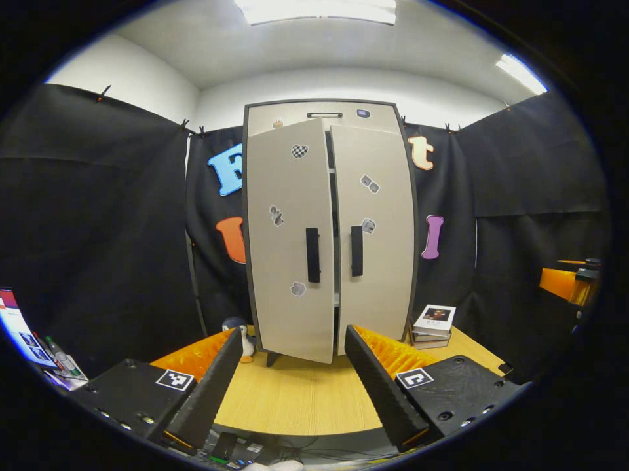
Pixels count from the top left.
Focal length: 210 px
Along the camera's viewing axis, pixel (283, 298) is 0.538 meters out.
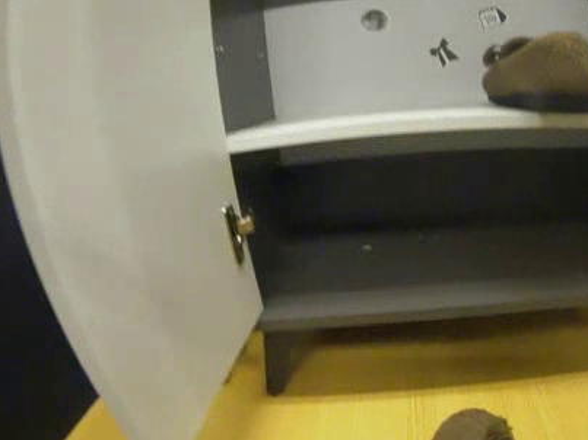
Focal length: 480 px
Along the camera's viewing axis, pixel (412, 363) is 0.489 meters out.
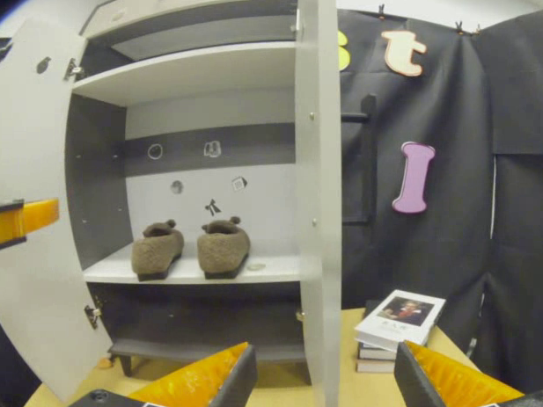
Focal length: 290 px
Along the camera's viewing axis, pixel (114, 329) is 0.527 meters out.
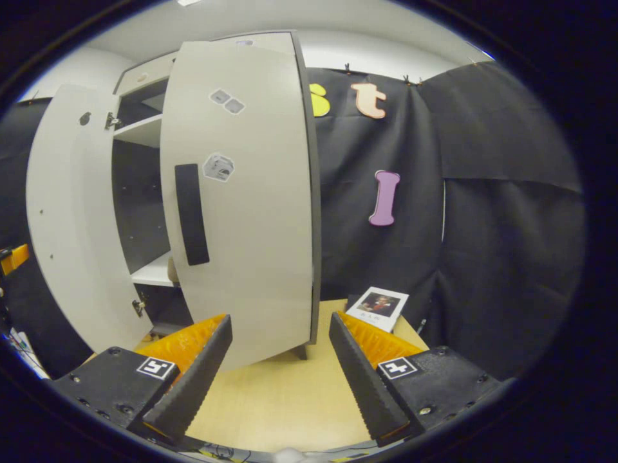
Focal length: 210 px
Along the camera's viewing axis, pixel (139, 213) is 0.450 meters out.
